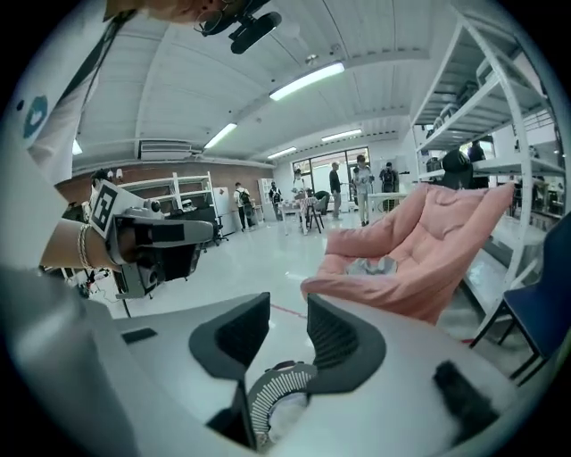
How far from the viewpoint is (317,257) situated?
1.98 m

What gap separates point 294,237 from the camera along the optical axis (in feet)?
9.80

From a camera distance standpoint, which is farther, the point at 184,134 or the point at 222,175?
the point at 222,175

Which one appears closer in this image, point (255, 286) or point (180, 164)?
point (255, 286)

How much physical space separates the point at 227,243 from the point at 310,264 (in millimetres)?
2387

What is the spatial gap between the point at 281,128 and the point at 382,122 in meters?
3.19

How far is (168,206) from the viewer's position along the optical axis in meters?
2.88

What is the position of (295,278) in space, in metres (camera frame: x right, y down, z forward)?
(0.097, 0.611, 1.540)

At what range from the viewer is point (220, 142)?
340.2 cm

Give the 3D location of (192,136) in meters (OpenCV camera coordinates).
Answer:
(-2.464, -2.356, 2.617)

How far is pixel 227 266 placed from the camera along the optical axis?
6.692ft

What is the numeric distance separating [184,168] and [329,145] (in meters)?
5.24

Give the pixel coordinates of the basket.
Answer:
(272, 392)

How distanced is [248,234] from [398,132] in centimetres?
650.4

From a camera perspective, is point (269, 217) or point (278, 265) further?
point (269, 217)

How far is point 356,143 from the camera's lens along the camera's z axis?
4313mm

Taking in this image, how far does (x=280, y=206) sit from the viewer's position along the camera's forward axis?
9.899 feet

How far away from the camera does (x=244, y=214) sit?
414.9 centimetres
